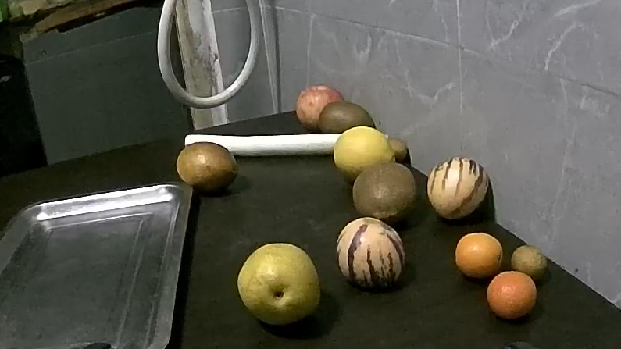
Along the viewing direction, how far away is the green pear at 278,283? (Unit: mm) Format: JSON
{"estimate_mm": 368}
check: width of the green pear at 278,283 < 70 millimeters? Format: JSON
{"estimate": true}
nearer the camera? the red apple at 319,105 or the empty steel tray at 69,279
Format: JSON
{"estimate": "empty steel tray"}
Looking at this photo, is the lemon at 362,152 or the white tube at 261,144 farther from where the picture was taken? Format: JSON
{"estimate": "white tube"}
